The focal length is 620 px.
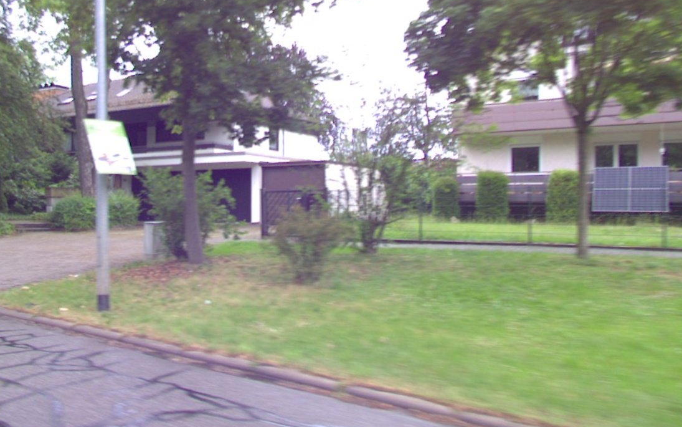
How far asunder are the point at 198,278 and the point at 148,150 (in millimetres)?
24313

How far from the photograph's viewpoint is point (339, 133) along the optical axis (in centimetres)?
1281

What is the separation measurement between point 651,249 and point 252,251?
26.8 feet

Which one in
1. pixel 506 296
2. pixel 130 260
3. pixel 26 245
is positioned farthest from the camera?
pixel 26 245

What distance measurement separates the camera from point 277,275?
10798mm

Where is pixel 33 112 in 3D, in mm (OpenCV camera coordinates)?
(-11150, -3545, 21101)

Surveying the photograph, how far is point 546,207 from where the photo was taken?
27.0 m

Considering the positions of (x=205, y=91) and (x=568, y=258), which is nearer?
(x=205, y=91)

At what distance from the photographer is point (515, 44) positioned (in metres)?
11.2

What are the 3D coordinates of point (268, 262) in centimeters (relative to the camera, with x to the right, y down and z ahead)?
(-142, 92, 1193)

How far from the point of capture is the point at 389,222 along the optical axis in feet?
41.7

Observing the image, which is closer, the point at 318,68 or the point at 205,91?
the point at 205,91

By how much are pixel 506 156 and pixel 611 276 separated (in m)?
18.1

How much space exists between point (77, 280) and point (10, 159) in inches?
544

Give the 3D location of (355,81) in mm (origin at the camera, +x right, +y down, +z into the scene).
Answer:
(254, -2413, 11789)

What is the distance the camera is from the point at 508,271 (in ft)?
34.6

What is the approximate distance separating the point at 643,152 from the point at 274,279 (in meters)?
20.7

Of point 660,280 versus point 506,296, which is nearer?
point 506,296

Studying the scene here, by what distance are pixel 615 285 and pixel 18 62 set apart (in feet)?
62.1

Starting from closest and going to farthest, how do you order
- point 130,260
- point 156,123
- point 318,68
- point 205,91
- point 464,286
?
point 464,286 < point 205,91 < point 318,68 < point 130,260 < point 156,123

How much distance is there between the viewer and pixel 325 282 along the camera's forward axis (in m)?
9.63

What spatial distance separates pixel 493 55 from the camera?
393 inches

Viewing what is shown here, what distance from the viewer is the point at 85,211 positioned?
21912 mm
